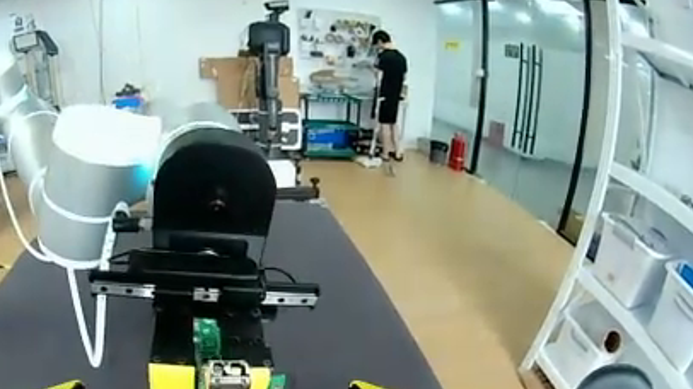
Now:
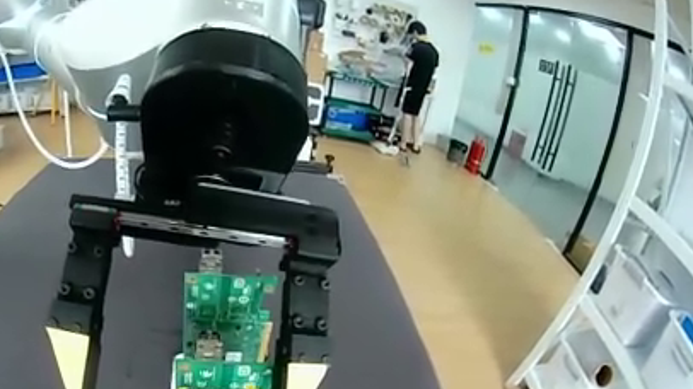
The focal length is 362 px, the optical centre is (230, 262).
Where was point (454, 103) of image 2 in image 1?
[429, 104]
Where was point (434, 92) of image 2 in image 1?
[408, 98]
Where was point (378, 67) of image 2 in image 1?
[349, 82]
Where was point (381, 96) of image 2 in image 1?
[356, 110]
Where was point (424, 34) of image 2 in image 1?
[388, 42]
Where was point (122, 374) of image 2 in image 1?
out of view
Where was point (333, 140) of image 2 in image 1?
[317, 162]
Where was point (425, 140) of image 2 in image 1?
[406, 146]
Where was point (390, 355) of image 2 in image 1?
[385, 362]
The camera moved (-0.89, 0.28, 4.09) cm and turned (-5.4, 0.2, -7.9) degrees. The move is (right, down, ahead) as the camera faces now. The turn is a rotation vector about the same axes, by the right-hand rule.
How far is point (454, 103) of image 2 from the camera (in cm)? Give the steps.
Match in image 1: (429, 104)
Lens distortion: too large to triangulate
Estimated depth ≈ 367.5 cm
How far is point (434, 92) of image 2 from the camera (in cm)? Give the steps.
Match in image 1: (408, 98)
Lens distortion: too large to triangulate
Estimated depth ≈ 360.5 cm
